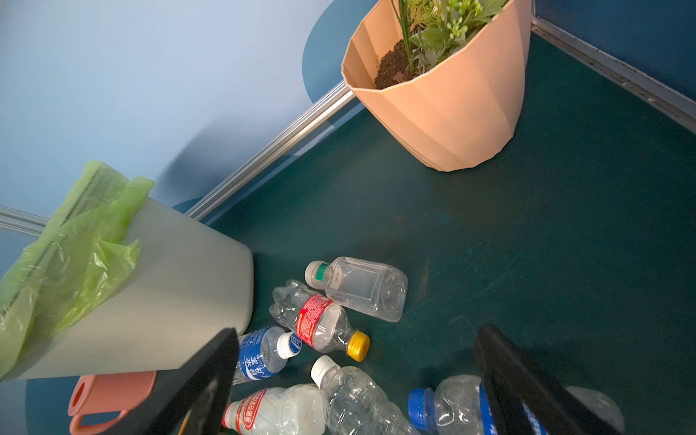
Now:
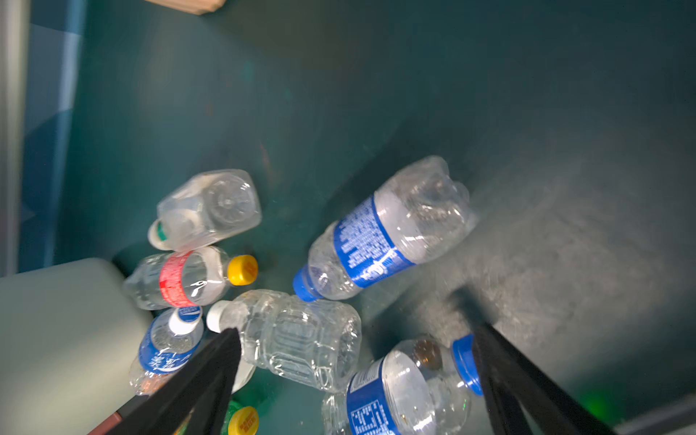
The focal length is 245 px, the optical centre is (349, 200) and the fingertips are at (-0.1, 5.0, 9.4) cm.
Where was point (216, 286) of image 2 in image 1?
[325, 337]
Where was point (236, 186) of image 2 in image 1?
[398, 285]
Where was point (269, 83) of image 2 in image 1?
[457, 235]
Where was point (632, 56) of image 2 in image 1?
out of view
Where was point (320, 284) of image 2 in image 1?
[445, 420]
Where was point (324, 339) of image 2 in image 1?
out of view
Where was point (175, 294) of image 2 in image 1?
[306, 326]
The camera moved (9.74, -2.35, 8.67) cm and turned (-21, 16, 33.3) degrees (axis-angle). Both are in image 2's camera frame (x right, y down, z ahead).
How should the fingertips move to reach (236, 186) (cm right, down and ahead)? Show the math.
Match in image 1: (398, 285)
Lens distortion: small
With the camera's turn undone = (398, 285) rotated by (21, -16, -33.3) degrees = (342, 176)
Shift in x = 342 - 236 = 106 px
Pixels from centre = 342 - 349 = -7 px
Depth = (focal length * move right - pixels from centre * move ahead) / shift = (245 * 9.74 - (-7) * 8.67) / 106 = (2386.3 - (-60.69)) / 106 = 2446.99 / 106 = 23.1 cm
Right of the camera = (x - centre x) * depth / focal length = (236 - 349) * 23.1 / 245 = -10.7 cm
Down from the camera = (y - centre y) * depth / focal length = (186 - 200) * 23.1 / 245 = -1.3 cm
Offset = (right, down, depth) - fingertips = (-10.7, -1.3, 23.1) - (-0.1, 5.0, 9.4) = (-10.6, -6.3, 13.7) cm
Between the fingers? no
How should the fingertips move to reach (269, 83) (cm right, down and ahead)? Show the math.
Match in image 1: (457, 235)
Lens distortion: small
With the camera's turn undone = (457, 235) rotated by (21, -16, -33.3) degrees = (365, 104)
Shift in x = 365 - 269 = 96 px
Pixels from centre = 365 - 349 = 16 px
Depth = (focal length * move right - pixels from centre * move ahead) / shift = (245 * 9.74 - 16 * 8.67) / 96 = (2386.3 - 138.72) / 96 = 2247.58 / 96 = 23.4 cm
Right of the camera ≈ -7.6 cm
Down from the camera ≈ -10.5 cm
Offset = (right, down, depth) - fingertips = (-7.6, -10.5, 23.4) - (-0.1, 5.0, 9.4) = (-7.5, -15.5, 14.0) cm
Between the fingers? no
